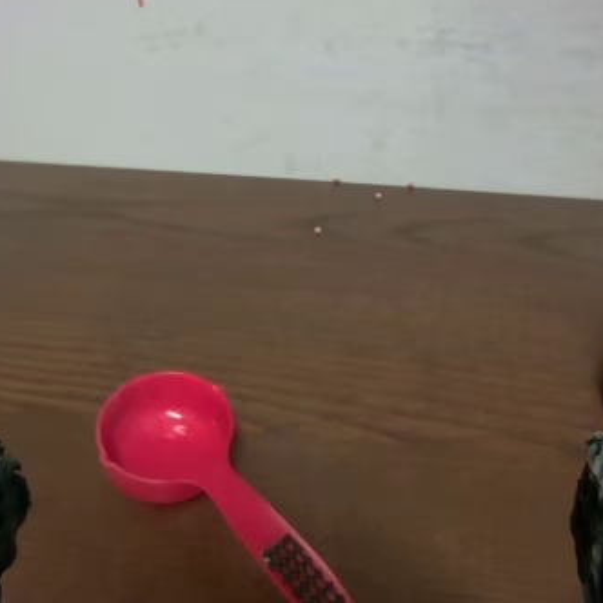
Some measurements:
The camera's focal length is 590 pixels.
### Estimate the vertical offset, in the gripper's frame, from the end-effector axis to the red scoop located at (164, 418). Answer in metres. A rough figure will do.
Move the gripper 0.13 metres down.

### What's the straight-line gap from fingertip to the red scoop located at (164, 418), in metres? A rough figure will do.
That's about 0.22 metres.

